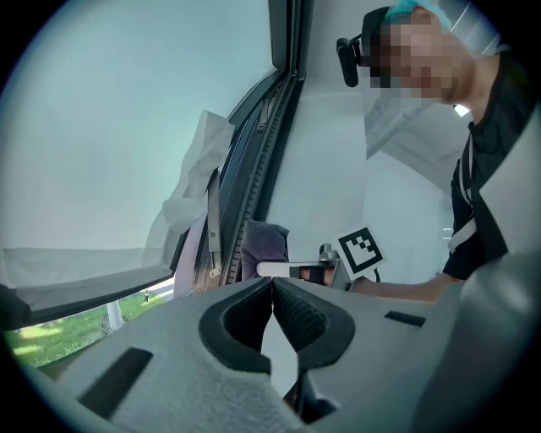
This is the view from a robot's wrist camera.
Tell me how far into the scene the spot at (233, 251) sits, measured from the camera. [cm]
~27.2 cm
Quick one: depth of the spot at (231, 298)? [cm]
~6.9 cm
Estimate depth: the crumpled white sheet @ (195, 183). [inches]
~9.3 in
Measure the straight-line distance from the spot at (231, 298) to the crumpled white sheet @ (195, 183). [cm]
~24.2 cm
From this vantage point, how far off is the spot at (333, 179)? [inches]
~13.1 in
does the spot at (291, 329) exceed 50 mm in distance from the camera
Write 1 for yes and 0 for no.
1
